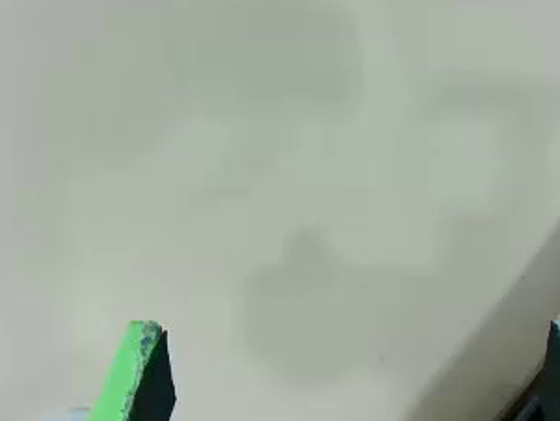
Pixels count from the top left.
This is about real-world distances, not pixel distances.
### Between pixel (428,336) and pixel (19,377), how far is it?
About 16.0 cm.

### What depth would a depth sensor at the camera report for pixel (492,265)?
About 25.9 cm.

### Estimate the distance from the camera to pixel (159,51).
About 25.3 cm.

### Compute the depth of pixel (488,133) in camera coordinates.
About 26.1 cm.

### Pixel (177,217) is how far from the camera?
About 25.1 cm.

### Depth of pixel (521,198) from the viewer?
About 26.1 cm.

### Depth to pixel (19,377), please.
About 24.3 cm.

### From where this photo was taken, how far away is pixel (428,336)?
About 25.5 cm.

